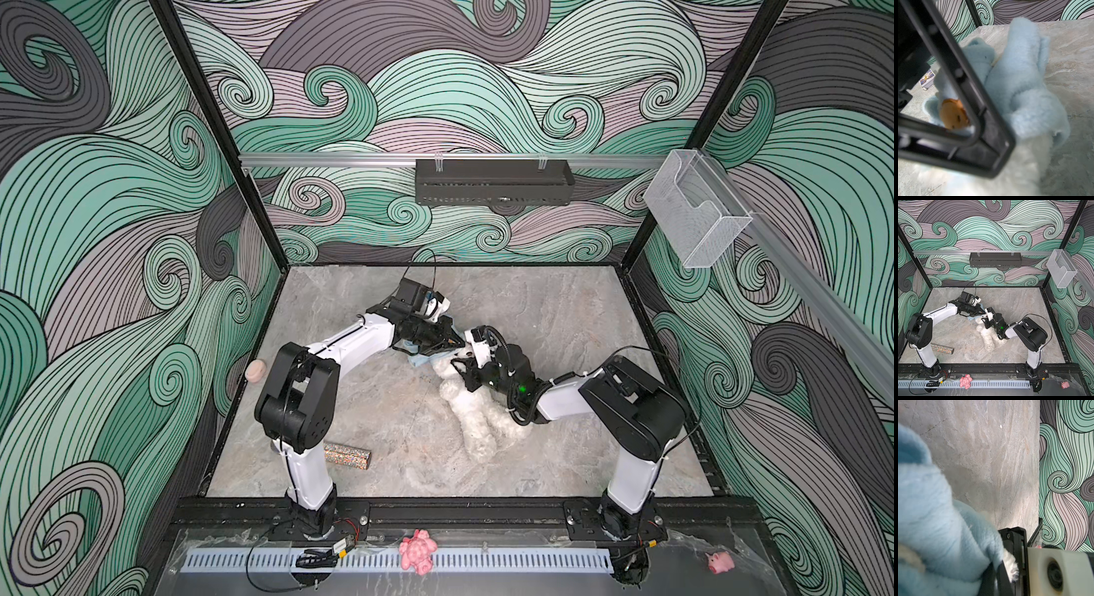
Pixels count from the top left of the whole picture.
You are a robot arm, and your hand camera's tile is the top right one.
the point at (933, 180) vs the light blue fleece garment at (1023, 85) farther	point at (933, 180)
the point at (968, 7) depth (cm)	59.0
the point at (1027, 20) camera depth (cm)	9.6
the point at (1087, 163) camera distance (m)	0.133
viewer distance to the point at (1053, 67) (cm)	24.0
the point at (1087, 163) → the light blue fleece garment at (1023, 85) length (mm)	137
